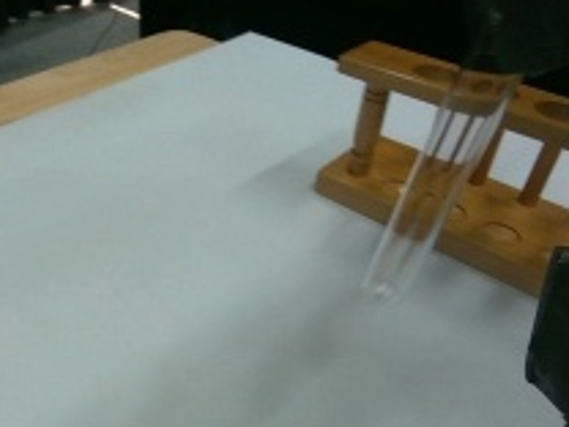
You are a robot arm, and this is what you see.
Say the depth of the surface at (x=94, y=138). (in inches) The depth is 15.5 inches.
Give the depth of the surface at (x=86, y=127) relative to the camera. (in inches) The depth is 15.9 inches.
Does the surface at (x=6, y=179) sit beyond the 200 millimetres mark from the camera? yes
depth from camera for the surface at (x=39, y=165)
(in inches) 14.2 inches from the camera.
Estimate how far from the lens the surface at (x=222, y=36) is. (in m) That's 1.426 metres.
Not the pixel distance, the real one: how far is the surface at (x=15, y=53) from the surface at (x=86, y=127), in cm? Straight line: 179.5 centimetres.
